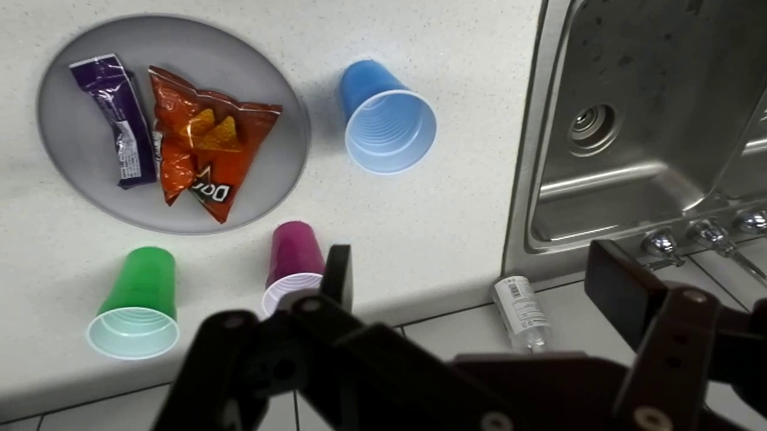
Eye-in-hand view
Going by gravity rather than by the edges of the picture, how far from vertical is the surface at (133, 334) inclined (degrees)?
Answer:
46
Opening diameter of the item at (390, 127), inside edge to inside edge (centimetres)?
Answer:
8.5
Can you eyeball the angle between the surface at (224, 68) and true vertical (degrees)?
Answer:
90
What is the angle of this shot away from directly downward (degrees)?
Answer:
41
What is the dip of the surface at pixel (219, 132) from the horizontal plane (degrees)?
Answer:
19
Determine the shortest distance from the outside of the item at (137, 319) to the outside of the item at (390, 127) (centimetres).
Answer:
27.3
